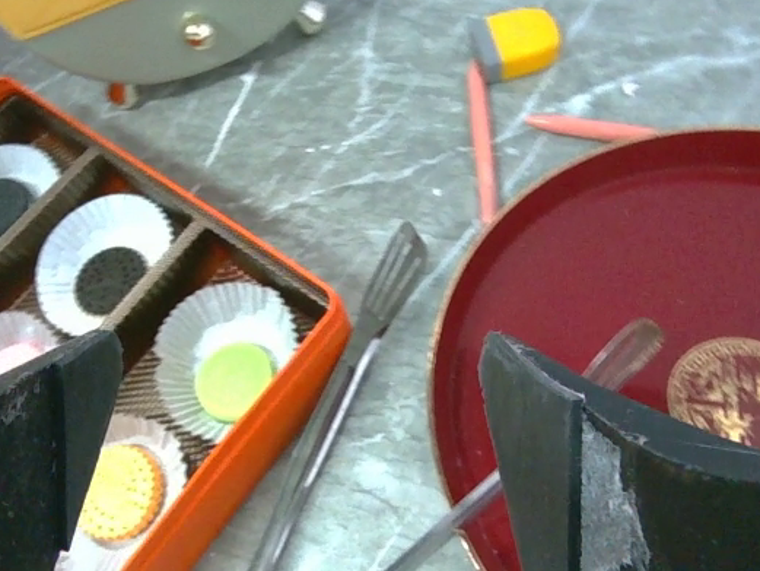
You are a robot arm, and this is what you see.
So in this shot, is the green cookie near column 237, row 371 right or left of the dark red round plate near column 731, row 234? Left
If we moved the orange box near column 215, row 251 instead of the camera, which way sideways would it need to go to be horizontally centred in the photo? Right
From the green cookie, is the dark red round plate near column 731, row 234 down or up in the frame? Up
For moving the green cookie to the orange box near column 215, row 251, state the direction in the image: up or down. Up
